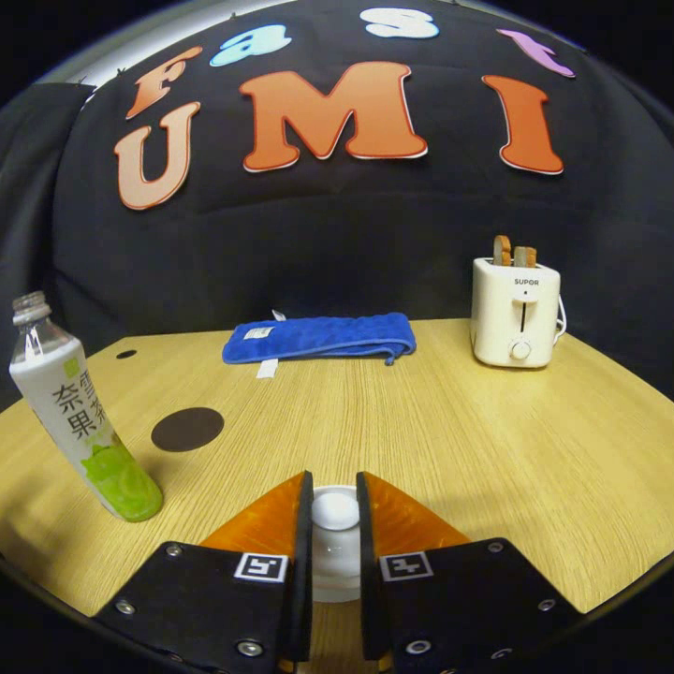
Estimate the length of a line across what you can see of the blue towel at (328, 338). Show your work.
Actual size ~ 35.8 cm
Edges: (228, 338), (414, 338)
Size in the image = 414 - 228 = 186 px
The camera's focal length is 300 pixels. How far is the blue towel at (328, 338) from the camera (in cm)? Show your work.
Depth = focal length * actual size / size in the image = 300 * 35.8 / 186 = 57.7 cm
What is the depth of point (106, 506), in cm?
14.2
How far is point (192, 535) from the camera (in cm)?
16.7
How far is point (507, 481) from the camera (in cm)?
19.6
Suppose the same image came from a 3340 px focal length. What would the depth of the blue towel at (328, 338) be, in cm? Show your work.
Depth = focal length * actual size / size in the image = 3340 * 35.8 / 186 = 642.9 cm
